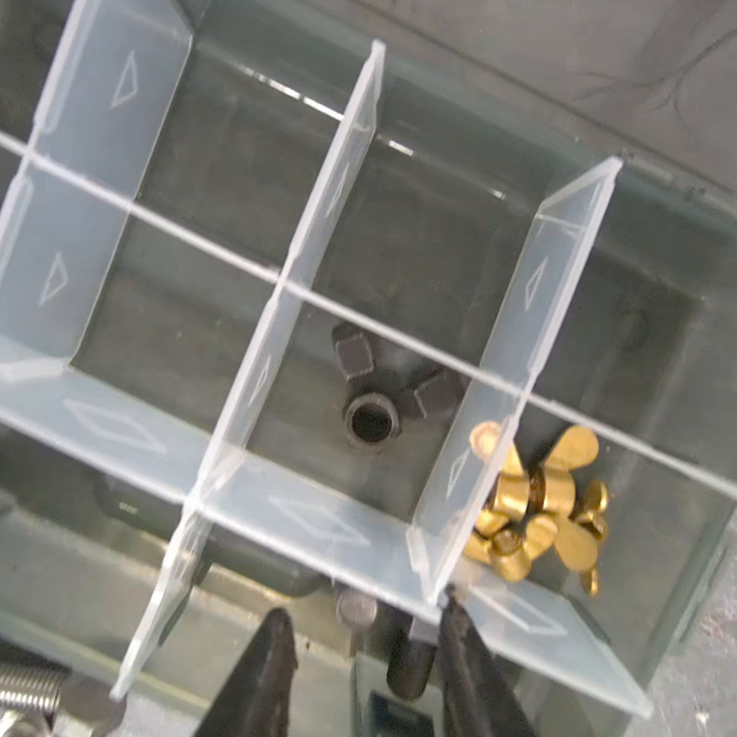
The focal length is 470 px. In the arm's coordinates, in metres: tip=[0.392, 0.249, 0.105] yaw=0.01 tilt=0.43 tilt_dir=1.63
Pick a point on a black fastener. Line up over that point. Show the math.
Black fastener: pixel (370, 400)
Where the gripper would land: (361, 526)
Offset right in the picture ≈ 0.004 m
Offset up in the picture ≈ 0.037 m
Picture right, in the arm's axes = (cos(yaw), sin(yaw)) = (cos(0.01), sin(0.01)) = (1.000, 0.010)
Picture up, in the arm's axes = (-sin(yaw), cos(yaw)) = (-0.010, 1.000)
Move = offset right * picture right + offset up * picture up = 0.004 * (1.000, 0.010) + 0.037 * (-0.010, 1.000) = (0.004, 0.037) m
Target = tip + move = (0.392, 0.249) + (0.004, 0.037) = (0.396, 0.286) m
Distance to move = sqrt(0.004^2 + 0.037^2) = 0.037 m
Lined up to begin with (within 0.02 m)? 0.037 >= 0.02, so no
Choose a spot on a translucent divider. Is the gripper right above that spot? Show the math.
Translucent divider: pixel (544, 272)
Where the gripper would land: (361, 526)
Offset right in the picture ≈ 0.058 m
Offset up in the picture ≈ 0.076 m
Picture right, in the arm's axes = (cos(yaw), sin(yaw)) = (cos(0.01), sin(0.01)) = (1.000, 0.010)
Picture up, in the arm's axes = (-sin(yaw), cos(yaw)) = (-0.010, 1.000)
Move = offset right * picture right + offset up * picture up = 0.058 * (1.000, 0.010) + 0.076 * (-0.010, 1.000) = (0.057, 0.077) m
Target = tip + move = (0.392, 0.249) + (0.057, 0.077) = (0.449, 0.326) m
Distance to move = sqrt(0.057^2 + 0.077^2) = 0.096 m
Lined up (within 0.02 m)? 0.096 >= 0.02, so no
